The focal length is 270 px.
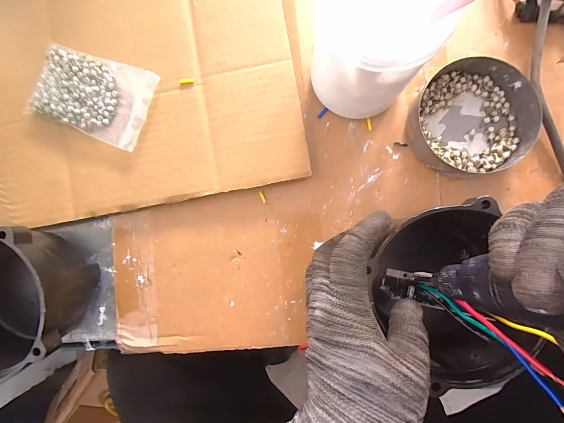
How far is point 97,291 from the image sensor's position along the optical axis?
0.974 ft

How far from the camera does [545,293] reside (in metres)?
0.109

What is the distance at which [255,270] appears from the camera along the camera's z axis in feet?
0.919

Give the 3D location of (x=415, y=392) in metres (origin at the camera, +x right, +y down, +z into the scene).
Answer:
(0.081, 0.109, 0.166)

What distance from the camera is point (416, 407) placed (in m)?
0.165

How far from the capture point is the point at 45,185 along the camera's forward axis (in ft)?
0.944

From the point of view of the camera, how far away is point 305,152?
0.879 ft

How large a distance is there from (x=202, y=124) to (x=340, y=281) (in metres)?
0.205

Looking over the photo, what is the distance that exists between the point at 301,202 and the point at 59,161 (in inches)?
10.13

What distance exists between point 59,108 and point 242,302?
0.876 feet

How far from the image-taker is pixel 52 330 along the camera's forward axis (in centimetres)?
23.1

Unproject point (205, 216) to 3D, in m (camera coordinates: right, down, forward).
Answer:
(-0.078, 0.005, 0.281)

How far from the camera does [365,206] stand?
0.278 meters

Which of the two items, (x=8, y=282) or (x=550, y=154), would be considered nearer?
(x=550, y=154)

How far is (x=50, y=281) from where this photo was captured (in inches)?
9.19

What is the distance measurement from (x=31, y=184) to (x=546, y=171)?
522mm

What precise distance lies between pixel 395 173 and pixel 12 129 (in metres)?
0.396

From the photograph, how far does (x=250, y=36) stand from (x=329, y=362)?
0.300 metres

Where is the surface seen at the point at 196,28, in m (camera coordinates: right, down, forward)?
(-0.088, -0.188, 0.282)
